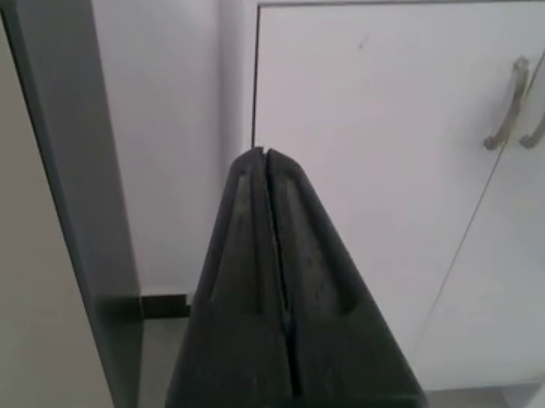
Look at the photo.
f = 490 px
Measured from the camera, the closer of the spot at pixel (126, 113) and the spot at pixel (257, 53) is the spot at pixel (257, 53).
Measured from the camera, the spot at pixel (515, 171) is 353 mm away.
Of the spot at pixel (255, 12) and the spot at pixel (367, 95), the camera is closer to the spot at pixel (255, 12).
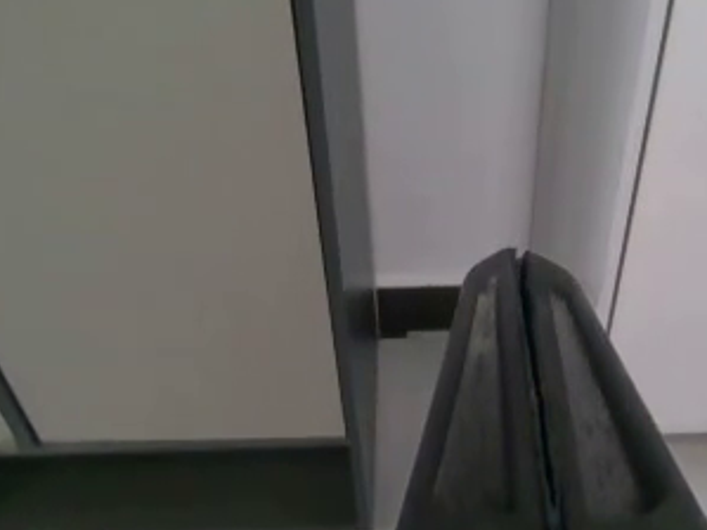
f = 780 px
Measured from the camera, the closer of the spot at pixel (225, 372) and the spot at pixel (232, 121) is the spot at pixel (232, 121).
Measured from the camera, the spot at pixel (91, 62) is 296 mm away.
Of the spot at pixel (658, 235) and the spot at pixel (213, 431), the camera is closer to the spot at pixel (658, 235).
